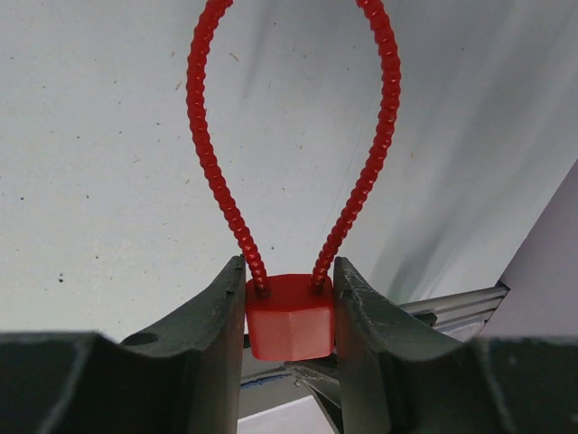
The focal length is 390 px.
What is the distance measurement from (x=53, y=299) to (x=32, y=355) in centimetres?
26.2

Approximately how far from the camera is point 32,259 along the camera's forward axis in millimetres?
235

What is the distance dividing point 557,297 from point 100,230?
2.224 feet

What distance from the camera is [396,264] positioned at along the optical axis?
1.474ft

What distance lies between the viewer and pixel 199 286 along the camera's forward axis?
1.032 ft

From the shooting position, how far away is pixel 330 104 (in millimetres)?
283

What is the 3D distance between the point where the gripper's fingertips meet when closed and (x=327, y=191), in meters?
0.188

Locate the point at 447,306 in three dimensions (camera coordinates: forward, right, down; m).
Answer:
(0.581, 0.240, 0.135)

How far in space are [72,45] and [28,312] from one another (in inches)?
6.68

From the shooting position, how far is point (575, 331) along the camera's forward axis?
595 millimetres

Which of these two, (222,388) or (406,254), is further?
(406,254)

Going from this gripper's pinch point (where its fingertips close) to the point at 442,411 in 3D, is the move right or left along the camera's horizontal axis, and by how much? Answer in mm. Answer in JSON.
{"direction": "right", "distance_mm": 18}

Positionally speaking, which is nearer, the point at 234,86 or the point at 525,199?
the point at 234,86

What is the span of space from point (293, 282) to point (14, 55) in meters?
0.166

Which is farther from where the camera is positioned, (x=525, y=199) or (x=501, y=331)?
(x=501, y=331)

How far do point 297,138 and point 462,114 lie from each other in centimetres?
18.4

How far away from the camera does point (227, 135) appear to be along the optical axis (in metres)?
0.256

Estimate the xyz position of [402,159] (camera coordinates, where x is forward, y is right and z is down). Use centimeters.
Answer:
(35.6, 10.5, -5.3)

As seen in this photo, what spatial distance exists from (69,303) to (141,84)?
15.5 cm

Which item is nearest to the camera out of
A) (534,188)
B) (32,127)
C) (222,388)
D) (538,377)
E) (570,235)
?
(538,377)

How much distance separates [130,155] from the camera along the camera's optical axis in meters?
0.231

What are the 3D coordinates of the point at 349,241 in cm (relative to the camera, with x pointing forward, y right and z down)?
(38.2, 5.9, 2.4)

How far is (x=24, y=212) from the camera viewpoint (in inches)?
8.63

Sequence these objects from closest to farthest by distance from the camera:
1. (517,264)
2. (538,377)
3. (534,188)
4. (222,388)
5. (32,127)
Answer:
(538,377) < (222,388) < (32,127) < (534,188) < (517,264)

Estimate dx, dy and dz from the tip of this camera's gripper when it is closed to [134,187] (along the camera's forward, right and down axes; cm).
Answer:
(9.4, -9.8, -3.7)

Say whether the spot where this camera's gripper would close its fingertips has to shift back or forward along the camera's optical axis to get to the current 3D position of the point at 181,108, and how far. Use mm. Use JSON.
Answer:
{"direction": "forward", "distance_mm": 83}

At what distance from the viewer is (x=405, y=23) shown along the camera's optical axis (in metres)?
0.278
